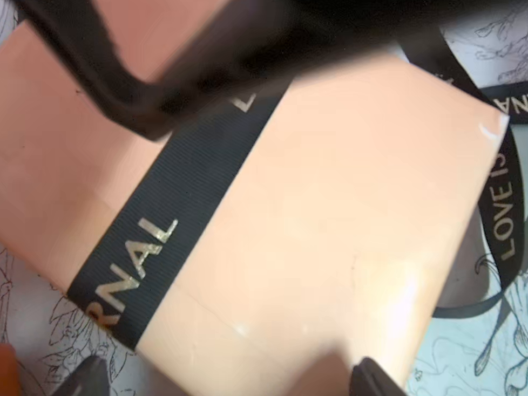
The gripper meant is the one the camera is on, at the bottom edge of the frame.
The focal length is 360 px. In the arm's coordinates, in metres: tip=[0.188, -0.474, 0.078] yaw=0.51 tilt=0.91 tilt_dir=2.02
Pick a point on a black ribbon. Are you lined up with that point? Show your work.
Black ribbon: at (503, 206)
Spot straight below the gripper: (232, 376)
Gap right in the picture ≈ 0.143 m
Gap up in the picture ≈ 0.068 m
Picture right, in the arm's axes = (cos(yaw), sin(yaw)) = (cos(0.51), sin(0.51)) = (0.873, 0.488)
Picture up, in the arm's axes = (-sin(yaw), cos(yaw)) = (-0.488, 0.873)
Move = gap right · picture right + gap up · picture up = 0.143 · (0.873, 0.488) + 0.068 · (-0.488, 0.873) = (0.092, 0.129) m
New position = tip + move = (0.188, -0.474) + (0.092, 0.129) = (0.280, -0.345) m
Length of the move = √(0.092² + 0.129²) = 0.158 m
Lined up (within 0.02 m)? 0.158 ≥ 0.02, so no
